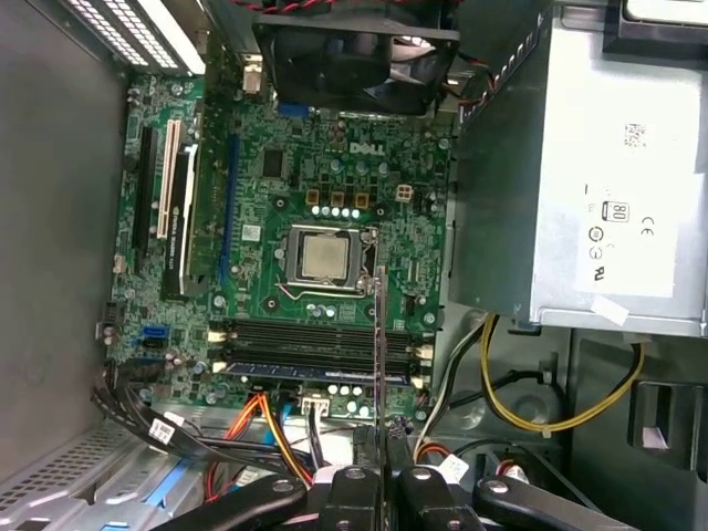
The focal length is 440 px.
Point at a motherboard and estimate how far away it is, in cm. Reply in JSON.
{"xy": [263, 207], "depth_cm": 32.7}
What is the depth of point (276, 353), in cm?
32.2
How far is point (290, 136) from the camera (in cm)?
32.8
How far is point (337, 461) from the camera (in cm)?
33.4
